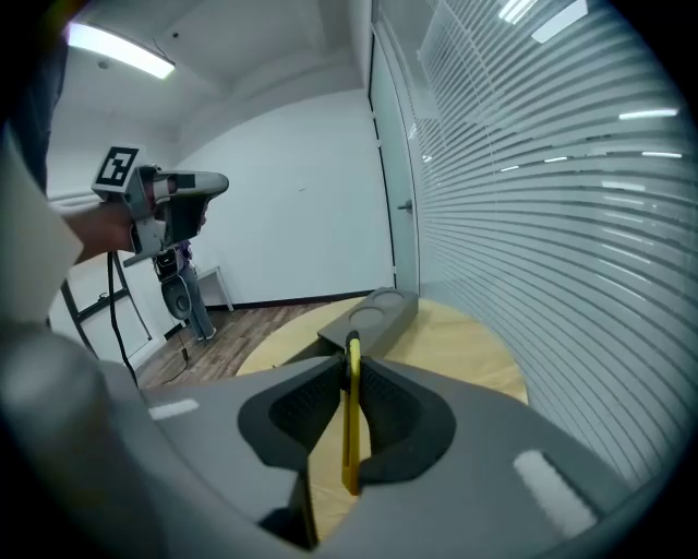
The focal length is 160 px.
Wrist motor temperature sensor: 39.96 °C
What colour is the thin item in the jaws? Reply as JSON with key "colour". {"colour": "yellow"}
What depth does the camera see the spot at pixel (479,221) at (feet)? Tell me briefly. Maybe 1.2 feet.
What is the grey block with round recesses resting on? The round table
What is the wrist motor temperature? The wrist motor temperature is 39.96 °C.
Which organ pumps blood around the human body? The heart pumps blood around the human body.
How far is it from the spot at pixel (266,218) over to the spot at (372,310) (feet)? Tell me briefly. Looks like 6.4 feet.
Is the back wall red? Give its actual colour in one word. White
